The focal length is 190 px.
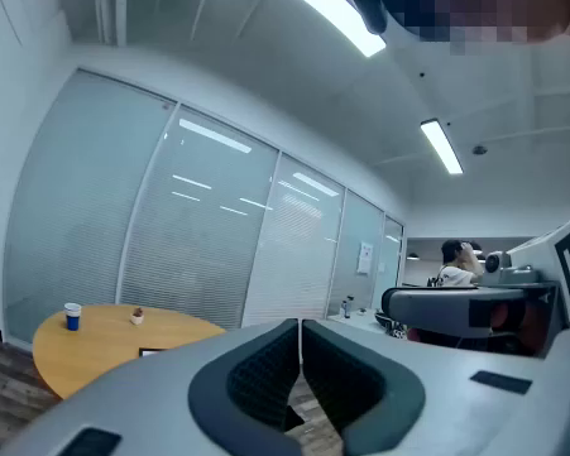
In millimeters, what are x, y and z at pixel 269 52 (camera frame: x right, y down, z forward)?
(-226, -2174, 1867)

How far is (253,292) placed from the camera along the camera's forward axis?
1.825 metres

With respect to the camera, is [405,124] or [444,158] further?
[405,124]

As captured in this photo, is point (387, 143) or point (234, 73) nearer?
point (234, 73)

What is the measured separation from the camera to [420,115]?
2263mm

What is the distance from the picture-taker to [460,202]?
2950mm

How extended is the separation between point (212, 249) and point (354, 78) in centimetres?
272.8

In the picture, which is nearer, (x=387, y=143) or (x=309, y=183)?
(x=309, y=183)

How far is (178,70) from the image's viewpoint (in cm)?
142.7

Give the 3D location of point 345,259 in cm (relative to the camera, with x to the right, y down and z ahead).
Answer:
(84.8, 44.7, 256.3)

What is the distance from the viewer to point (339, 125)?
258.8cm

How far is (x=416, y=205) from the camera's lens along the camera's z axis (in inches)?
143.75

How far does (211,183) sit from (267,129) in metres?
0.882

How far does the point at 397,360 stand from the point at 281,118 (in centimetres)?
241.6

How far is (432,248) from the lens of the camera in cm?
358.7

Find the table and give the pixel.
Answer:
(100, 341)

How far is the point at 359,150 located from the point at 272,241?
213.2 centimetres

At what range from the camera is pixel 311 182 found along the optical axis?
2278 millimetres
